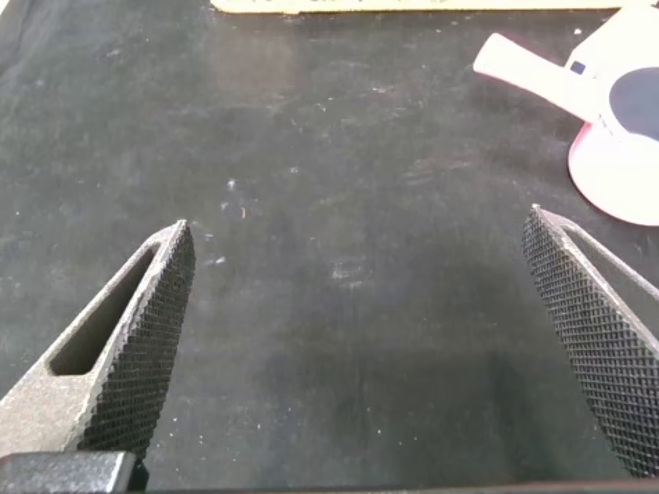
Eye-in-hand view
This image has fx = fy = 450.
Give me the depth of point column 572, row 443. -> 20.2 cm
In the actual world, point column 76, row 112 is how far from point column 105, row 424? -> 30.9 cm
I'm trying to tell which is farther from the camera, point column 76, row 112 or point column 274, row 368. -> point column 76, row 112
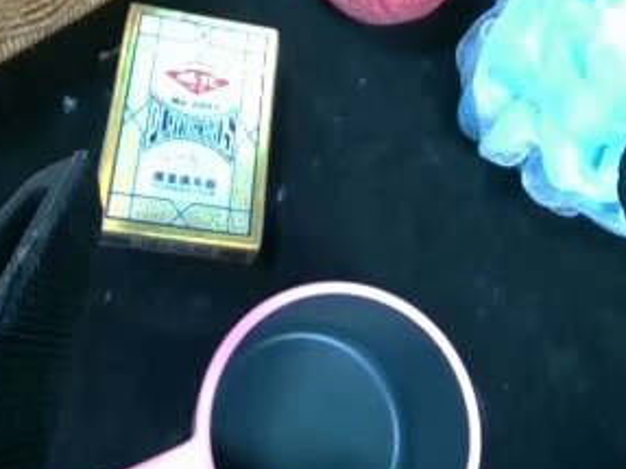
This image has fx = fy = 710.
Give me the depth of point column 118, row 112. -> 25.7 cm
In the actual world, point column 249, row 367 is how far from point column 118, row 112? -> 10.5 cm
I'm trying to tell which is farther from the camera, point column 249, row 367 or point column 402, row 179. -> point column 402, row 179
